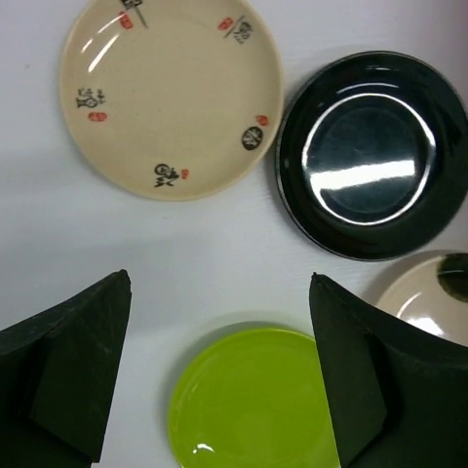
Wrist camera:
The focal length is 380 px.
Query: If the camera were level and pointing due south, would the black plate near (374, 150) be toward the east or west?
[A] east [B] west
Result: [B]
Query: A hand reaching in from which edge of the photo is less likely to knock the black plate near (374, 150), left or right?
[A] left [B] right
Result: [A]
